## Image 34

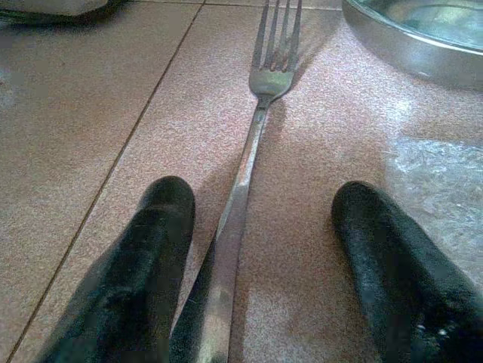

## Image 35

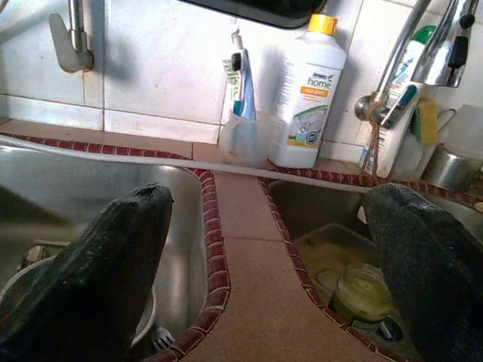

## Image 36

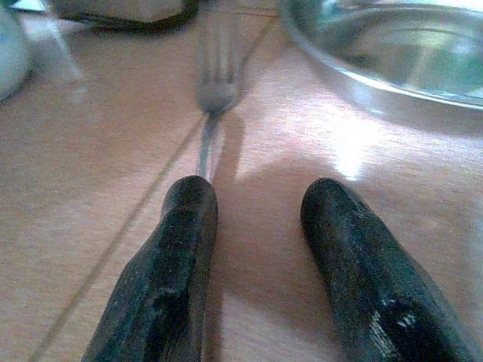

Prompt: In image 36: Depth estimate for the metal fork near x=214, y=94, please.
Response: 0.143 meters

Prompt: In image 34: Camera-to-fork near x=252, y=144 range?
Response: 0.127 meters

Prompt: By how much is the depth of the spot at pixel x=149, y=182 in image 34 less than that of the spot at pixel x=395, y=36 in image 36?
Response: 0.034 meters

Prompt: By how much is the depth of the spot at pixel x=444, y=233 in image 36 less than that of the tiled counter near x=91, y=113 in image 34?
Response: 0.056 meters

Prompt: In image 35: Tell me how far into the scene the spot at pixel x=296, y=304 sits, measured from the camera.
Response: 0.241 meters

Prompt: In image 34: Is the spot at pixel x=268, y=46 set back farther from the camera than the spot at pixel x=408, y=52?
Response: yes

